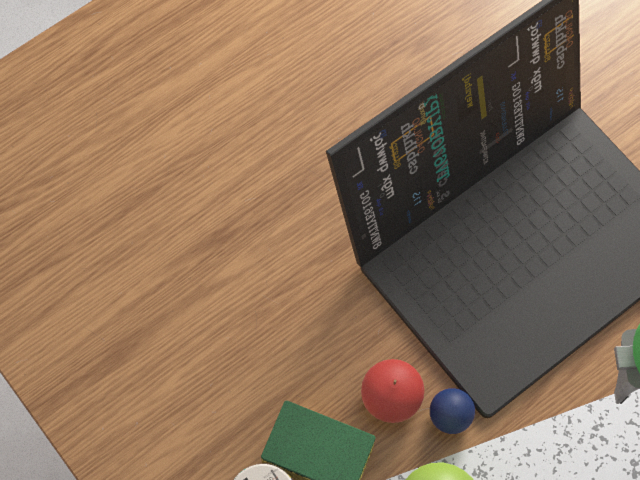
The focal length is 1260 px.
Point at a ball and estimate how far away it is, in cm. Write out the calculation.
Position in the image: (452, 411)
Edges: (429, 411), (474, 411)
Size in the image = 474 - 429 = 45 px
Real size ≈ 4.4 cm
Depth = focal length · real size / size in the image = 1260 · 4.4 / 45 = 123.2 cm
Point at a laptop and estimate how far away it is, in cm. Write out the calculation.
Position in the image: (496, 209)
Edges: (386, 299), (611, 142)
Size in the image = √((611 - 386)² + (299 - 142)²) = 274 px
Real size ≈ 30.5 cm
Depth = focal length · real size / size in the image = 1260 · 30.5 / 274 = 140.3 cm
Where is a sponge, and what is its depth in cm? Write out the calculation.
Position in the image: (316, 446)
Edges: (271, 431), (364, 469)
Size in the image = √((364 - 271)² + (469 - 431)²) = 100 px
Real size ≈ 9.6 cm
Depth = focal length · real size / size in the image = 1260 · 9.6 / 100 = 121.0 cm
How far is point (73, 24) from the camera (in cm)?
142.5
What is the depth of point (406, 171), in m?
1.251
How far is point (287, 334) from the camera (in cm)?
129.6
